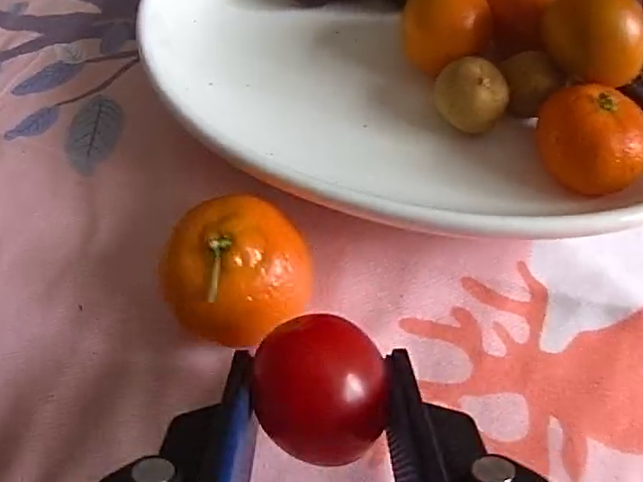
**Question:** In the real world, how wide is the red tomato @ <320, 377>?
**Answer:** To fit around the red tomato @ <320, 377>, the fingers should spread 2.7 centimeters.

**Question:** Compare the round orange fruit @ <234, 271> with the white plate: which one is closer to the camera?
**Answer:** Comparing how far the round orange fruit @ <234, 271> and the white plate are from the camera, the nearer is the round orange fruit.

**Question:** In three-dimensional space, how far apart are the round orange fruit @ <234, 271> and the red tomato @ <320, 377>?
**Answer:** The segment joining the round orange fruit @ <234, 271> and the red tomato @ <320, 377> has a length of 4.1 centimeters.

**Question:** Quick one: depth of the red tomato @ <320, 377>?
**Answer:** The red tomato @ <320, 377> is at a depth of 10.4 centimeters.

